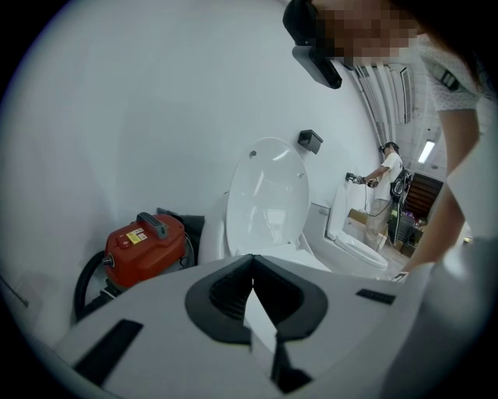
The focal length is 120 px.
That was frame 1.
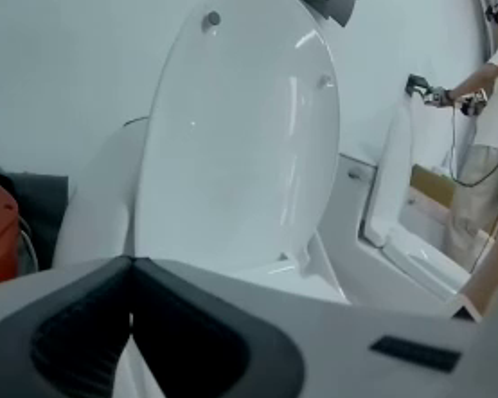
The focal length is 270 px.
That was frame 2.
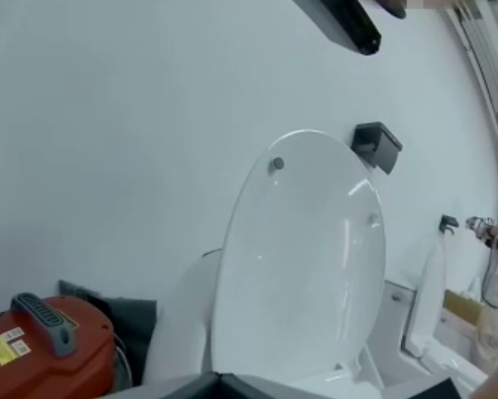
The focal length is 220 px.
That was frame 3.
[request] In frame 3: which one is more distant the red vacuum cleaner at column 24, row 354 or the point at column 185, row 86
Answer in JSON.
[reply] {"value": "point at column 185, row 86"}
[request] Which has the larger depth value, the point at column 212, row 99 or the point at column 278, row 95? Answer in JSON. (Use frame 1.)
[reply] {"value": "point at column 278, row 95"}
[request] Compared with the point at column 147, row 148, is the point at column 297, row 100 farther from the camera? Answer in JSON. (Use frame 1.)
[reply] {"value": true}
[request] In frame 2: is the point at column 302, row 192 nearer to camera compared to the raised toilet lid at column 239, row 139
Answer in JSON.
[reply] {"value": false}
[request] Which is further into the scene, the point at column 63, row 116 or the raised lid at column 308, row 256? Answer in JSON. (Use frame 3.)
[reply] {"value": "point at column 63, row 116"}
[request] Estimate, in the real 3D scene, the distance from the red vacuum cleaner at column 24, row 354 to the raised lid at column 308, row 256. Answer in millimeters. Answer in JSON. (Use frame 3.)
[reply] {"value_mm": 426}
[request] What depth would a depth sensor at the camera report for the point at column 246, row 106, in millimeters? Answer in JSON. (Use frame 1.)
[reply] {"value_mm": 570}
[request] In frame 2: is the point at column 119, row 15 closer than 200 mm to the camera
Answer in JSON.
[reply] {"value": false}
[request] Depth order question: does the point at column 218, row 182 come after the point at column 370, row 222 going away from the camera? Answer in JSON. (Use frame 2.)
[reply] {"value": false}
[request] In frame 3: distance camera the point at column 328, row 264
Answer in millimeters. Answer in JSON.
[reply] {"value_mm": 361}
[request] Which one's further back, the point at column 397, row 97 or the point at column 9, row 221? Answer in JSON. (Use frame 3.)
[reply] {"value": "point at column 397, row 97"}
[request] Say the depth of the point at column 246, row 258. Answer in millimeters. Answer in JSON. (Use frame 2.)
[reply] {"value_mm": 425}
